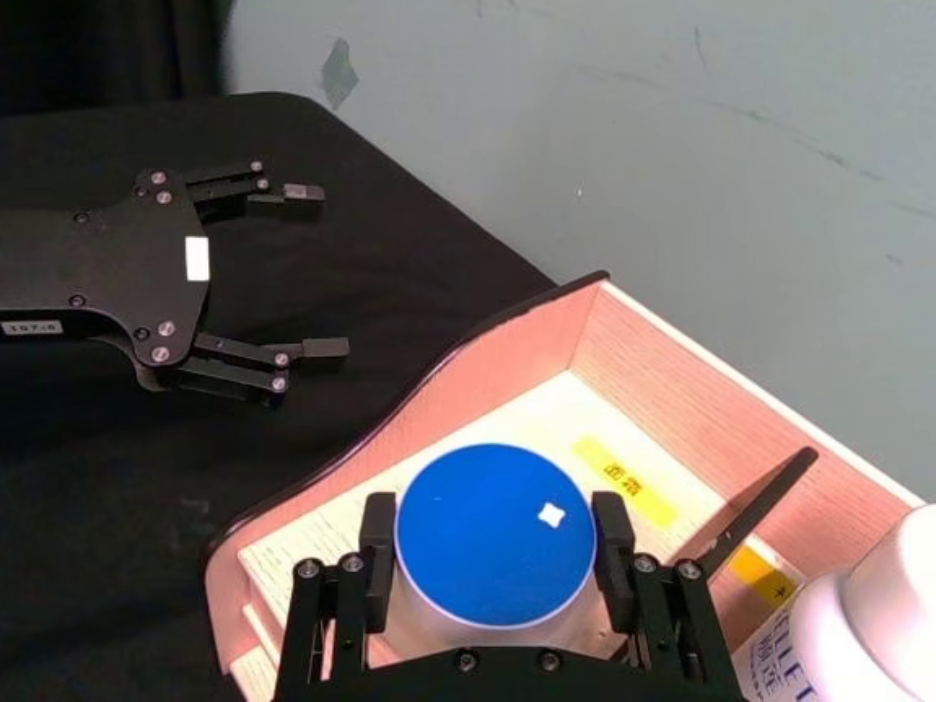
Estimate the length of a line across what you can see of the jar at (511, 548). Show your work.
True size: about 4.5 cm
Opposite edges: (396, 548), (594, 548)
Size in the image = 594 - 396 = 198 px
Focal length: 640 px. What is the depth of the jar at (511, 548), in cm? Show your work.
Depth = focal length * true size / size in the image = 640 * 4.5 / 198 = 14.5 cm
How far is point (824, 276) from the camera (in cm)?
37.0
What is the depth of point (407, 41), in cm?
58.4
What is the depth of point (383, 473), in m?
0.249
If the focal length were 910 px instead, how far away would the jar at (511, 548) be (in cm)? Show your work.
Depth = focal length * true size / size in the image = 910 * 4.5 / 198 = 20.7 cm
